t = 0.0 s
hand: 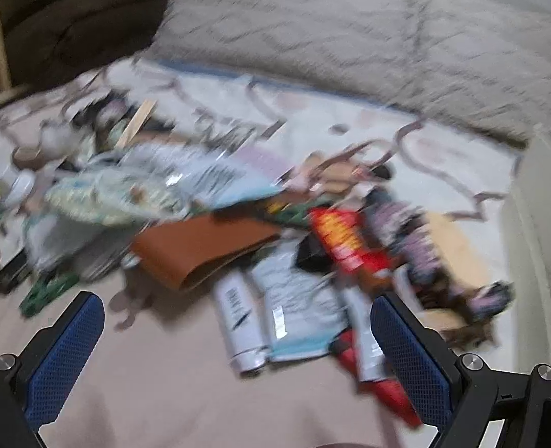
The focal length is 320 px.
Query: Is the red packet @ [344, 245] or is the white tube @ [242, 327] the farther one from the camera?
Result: red packet
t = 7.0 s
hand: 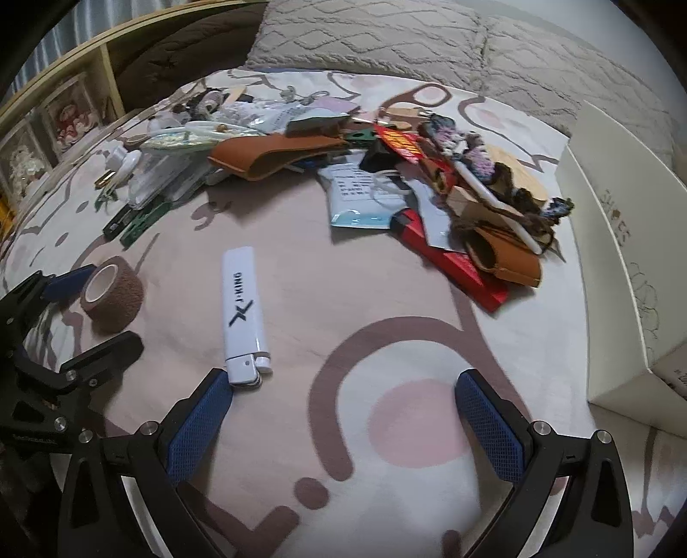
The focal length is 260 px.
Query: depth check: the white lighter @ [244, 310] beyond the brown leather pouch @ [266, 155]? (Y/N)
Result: N.
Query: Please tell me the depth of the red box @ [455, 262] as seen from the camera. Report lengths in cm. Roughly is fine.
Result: 13
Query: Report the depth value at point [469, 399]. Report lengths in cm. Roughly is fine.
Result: 9
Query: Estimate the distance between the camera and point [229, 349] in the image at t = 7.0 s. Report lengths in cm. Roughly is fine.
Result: 11
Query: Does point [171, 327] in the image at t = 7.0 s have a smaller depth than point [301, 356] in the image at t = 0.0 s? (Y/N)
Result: Y.
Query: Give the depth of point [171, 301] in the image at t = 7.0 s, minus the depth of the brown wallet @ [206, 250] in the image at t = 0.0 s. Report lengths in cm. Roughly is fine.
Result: -6
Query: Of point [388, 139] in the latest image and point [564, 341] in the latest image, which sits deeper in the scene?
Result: point [388, 139] in the latest image
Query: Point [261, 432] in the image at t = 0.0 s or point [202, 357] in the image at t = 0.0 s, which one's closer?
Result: point [261, 432] in the image at t = 0.0 s
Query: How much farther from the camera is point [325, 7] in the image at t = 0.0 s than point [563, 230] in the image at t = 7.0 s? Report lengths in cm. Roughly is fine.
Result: 42
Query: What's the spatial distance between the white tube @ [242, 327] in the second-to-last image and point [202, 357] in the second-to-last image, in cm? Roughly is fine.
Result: 3
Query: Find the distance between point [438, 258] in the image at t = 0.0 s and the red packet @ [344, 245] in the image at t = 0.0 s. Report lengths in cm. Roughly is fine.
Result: 8
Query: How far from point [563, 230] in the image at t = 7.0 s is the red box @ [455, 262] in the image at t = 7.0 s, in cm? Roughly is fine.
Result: 15
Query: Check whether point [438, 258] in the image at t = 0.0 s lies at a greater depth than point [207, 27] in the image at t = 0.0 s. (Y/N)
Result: N.
